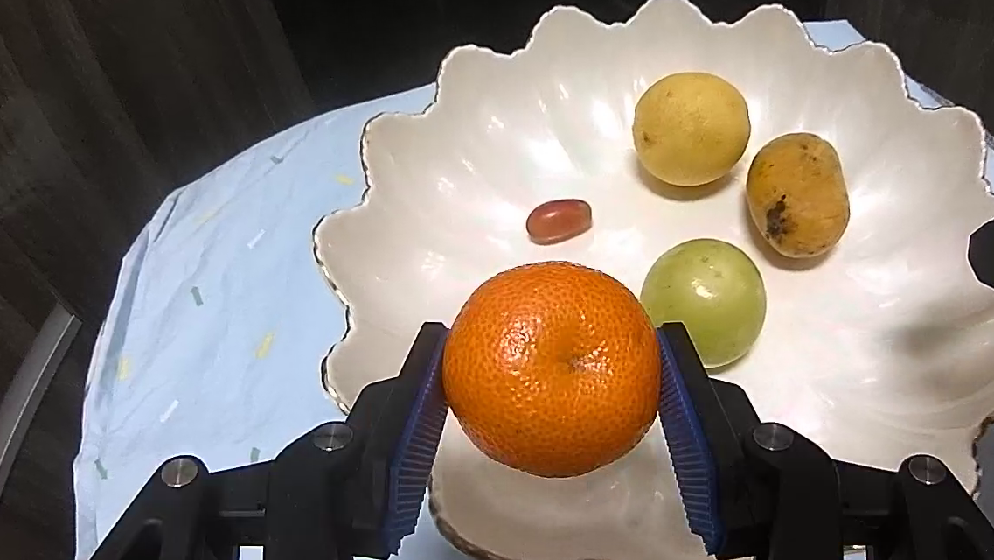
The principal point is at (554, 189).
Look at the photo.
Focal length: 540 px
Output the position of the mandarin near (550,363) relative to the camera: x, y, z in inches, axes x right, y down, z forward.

(0.0, 1.2, 3.8)

